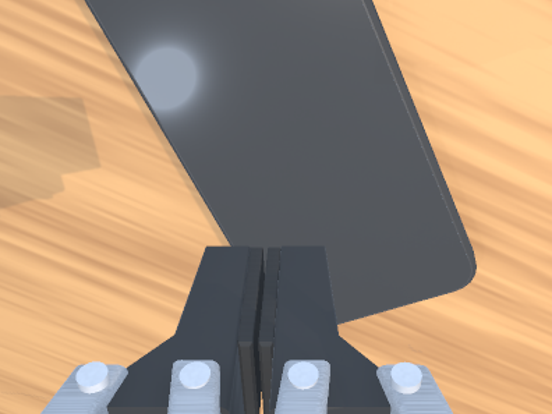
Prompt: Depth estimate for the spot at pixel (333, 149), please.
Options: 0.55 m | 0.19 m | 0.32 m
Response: 0.19 m

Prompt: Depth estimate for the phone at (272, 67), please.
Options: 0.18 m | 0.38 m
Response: 0.18 m

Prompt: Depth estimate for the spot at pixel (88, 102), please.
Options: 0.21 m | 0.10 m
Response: 0.21 m

